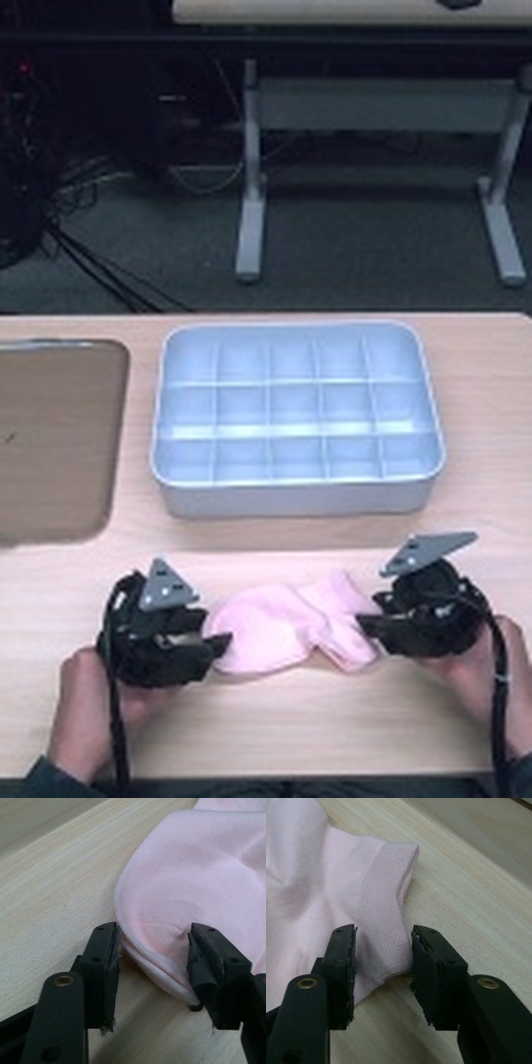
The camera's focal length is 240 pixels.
Is the surface at x=372, y=850 farther from the camera than the surface at x=441, y=1012, or is it the other way around? Answer in a sentence. Answer: Given the surface at x=372, y=850 and the surface at x=441, y=1012, the farther one from the lens is the surface at x=372, y=850.
Can you measure the ribbed cuff seen at x=386, y=909 to the surface at x=379, y=1011? Answer in a sentence. Answer: The distance of the ribbed cuff seen at x=386, y=909 from the surface at x=379, y=1011 is about 4.5 cm.
The ribbed cuff seen at x=386, y=909 is how far from the camera? Answer in a sentence. Answer: The ribbed cuff seen at x=386, y=909 appears at a camera distance of 9.9 cm.
Which of the surface at x=469, y=933 and the surface at x=524, y=1047 is the camera farther from? Answer in a sentence. Answer: Of the surface at x=469, y=933 and the surface at x=524, y=1047, the more remote from the camera is the surface at x=469, y=933.
